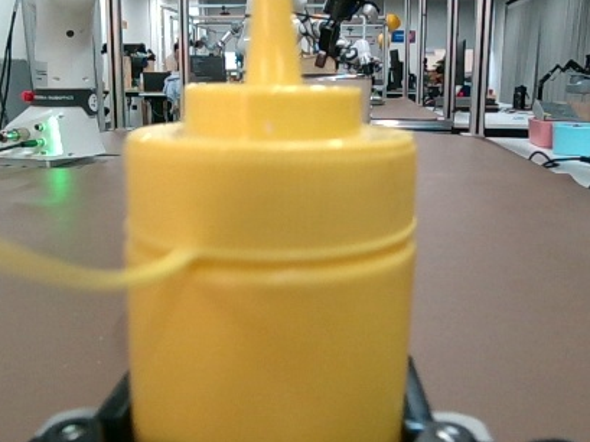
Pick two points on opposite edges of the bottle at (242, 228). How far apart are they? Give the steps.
True size ≈ 5.3 cm
Edge pixels: (129, 228), (413, 228)
Size in the image = 413 - 129 = 284 px
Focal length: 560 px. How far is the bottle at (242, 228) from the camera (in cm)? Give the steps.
Distance from the camera = focal length * true size / size in the image = 560 * 5.3 / 284 = 10.5 cm
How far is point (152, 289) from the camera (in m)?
0.100
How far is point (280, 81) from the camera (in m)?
0.104
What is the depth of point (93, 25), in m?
1.156
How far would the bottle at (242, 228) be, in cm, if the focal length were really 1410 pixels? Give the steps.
Distance from the camera = focal length * true size / size in the image = 1410 * 5.3 / 284 = 26.3 cm
